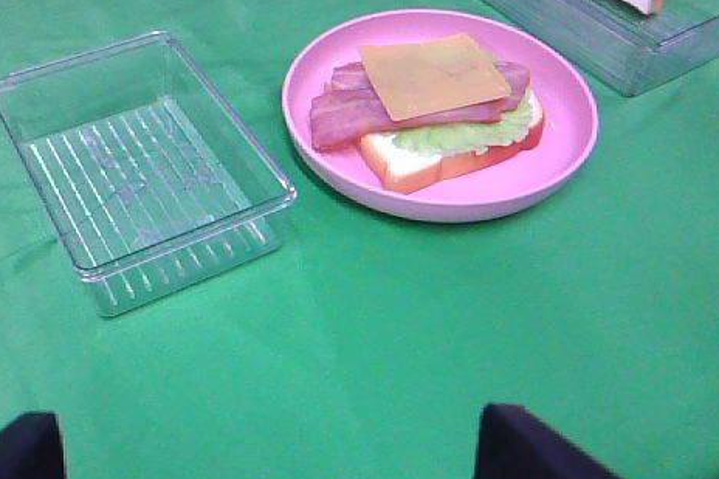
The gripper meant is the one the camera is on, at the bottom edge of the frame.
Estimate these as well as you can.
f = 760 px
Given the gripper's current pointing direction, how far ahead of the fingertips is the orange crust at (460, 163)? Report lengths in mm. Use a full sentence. Counting only the direction the gripper points, the orange crust at (460, 163) is ahead of the jaw tips by 387 millimeters.
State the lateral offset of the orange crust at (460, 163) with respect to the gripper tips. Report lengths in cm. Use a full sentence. With respect to the gripper tips, the lateral displacement of the orange crust at (460, 163) is 13.3 centimeters to the right.
